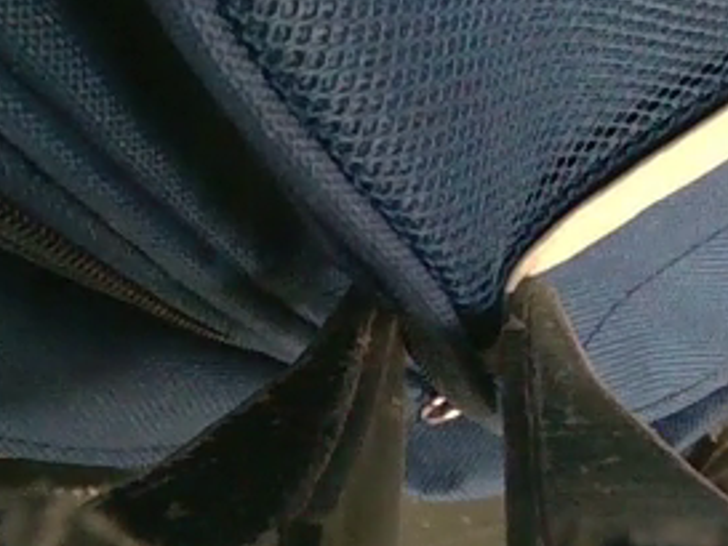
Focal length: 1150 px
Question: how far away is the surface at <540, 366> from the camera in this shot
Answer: 107 mm

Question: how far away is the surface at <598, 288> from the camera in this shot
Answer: 155 mm

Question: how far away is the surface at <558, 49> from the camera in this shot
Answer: 128 mm

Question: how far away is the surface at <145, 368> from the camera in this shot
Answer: 151 mm

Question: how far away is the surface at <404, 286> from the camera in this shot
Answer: 128 mm

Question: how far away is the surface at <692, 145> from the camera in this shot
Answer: 144 mm

